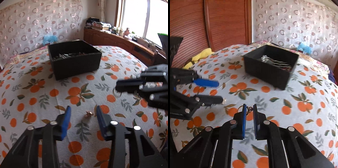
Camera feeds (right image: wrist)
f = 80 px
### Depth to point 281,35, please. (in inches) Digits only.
65.6

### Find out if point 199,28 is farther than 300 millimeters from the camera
Yes.

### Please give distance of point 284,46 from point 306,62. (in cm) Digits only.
109.6

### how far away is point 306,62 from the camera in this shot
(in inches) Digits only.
37.4

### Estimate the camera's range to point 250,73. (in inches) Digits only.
8.9

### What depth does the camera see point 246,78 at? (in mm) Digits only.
219

